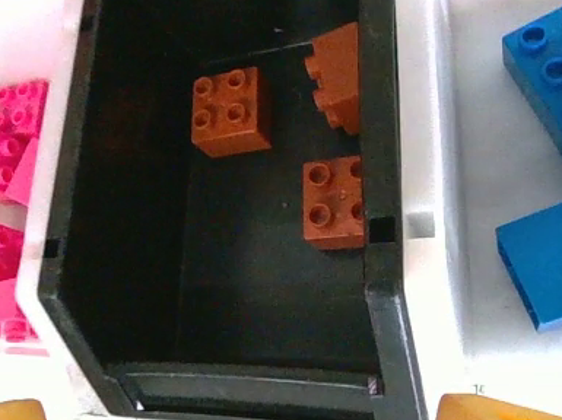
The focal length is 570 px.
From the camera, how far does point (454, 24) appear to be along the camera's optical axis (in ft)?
0.788

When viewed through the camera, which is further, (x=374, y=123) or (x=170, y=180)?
(x=170, y=180)

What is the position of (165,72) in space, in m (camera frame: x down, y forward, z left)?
(-0.062, 0.251, 0.052)

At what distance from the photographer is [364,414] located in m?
0.181

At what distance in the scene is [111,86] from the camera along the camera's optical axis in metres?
0.217

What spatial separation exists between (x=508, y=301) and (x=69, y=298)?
15.3 centimetres

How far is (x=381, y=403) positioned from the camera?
172 mm

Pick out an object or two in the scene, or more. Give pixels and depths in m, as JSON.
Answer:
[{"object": "black container", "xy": [114, 152], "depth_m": 0.215}]

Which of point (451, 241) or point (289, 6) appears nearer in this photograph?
point (451, 241)

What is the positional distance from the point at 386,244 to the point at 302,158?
107mm

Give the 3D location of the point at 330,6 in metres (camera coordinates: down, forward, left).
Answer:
(-0.084, 0.235, -0.020)

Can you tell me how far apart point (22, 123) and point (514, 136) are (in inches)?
9.32

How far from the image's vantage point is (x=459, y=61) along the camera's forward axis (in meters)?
0.236

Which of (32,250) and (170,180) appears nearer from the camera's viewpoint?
(32,250)

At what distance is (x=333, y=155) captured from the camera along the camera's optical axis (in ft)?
0.804

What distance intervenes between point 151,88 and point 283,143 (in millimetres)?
63

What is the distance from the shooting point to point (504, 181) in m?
0.217

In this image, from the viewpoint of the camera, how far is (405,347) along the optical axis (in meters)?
0.155
